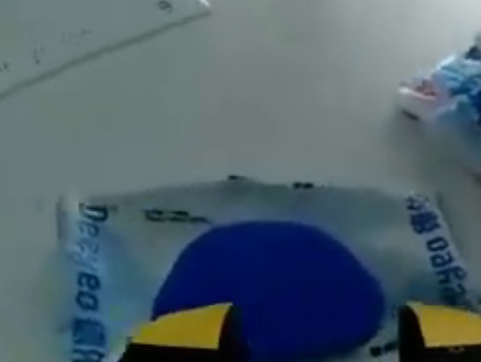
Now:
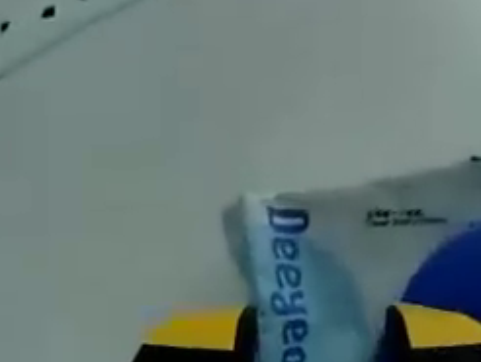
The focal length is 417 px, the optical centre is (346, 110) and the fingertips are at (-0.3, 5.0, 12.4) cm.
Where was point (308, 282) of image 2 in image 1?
[103, 253]
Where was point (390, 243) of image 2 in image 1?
[162, 233]
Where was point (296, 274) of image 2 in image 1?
[95, 247]
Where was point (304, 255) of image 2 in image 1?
[101, 235]
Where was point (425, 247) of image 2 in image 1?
[188, 237]
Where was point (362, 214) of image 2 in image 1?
[143, 212]
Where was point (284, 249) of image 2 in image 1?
[88, 229]
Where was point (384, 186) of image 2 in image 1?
[160, 194]
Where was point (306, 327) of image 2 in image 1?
[97, 281]
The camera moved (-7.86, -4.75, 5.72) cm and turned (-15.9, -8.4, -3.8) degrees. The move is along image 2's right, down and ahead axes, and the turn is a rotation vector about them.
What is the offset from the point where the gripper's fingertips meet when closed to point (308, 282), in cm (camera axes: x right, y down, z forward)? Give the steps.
Match in image 1: (103, 253)
Lens distortion: too large to triangulate
Depth by eye ≈ 13.9 cm
Right of the camera ≈ -1.4 cm
Down from the camera ≈ 6.1 cm
Offset = (right, down, depth) − fingertips = (-1.4, 6.1, 13.9) − (-0.3, 5.0, 12.4) = (-1.1, 1.1, 1.5) cm
Between the fingers? maybe
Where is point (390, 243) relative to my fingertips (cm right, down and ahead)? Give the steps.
Match in image 1: (162, 233)
Lens distortion: too large to triangulate
Depth by eye ≈ 14.7 cm
Right of the camera ≈ 1.6 cm
Down from the camera ≈ 4.9 cm
Offset = (right, down, depth) − fingertips = (1.6, 4.9, 14.7) − (-0.3, 5.0, 12.4) = (1.9, -0.1, 2.3) cm
Between the fingers? no
